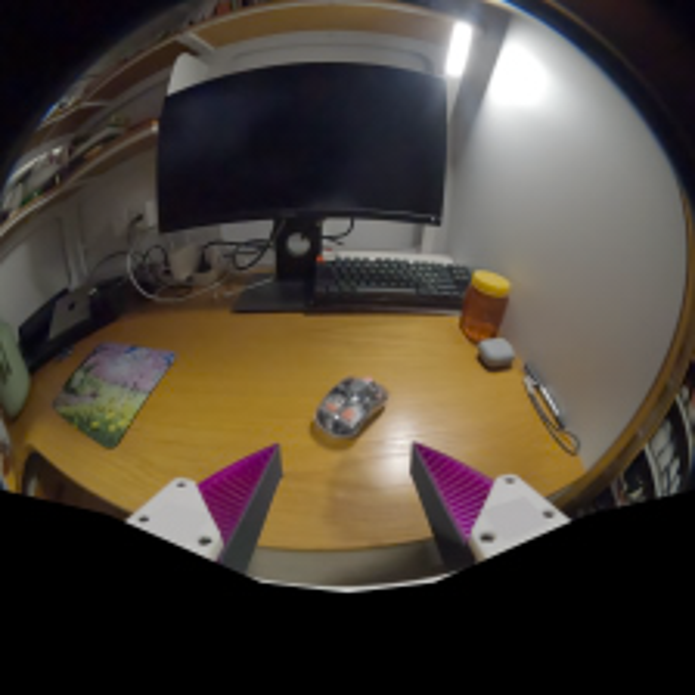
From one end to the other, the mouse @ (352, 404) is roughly 81 mm.
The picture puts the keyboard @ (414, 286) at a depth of 519 mm.
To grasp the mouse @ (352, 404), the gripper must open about 51 mm.
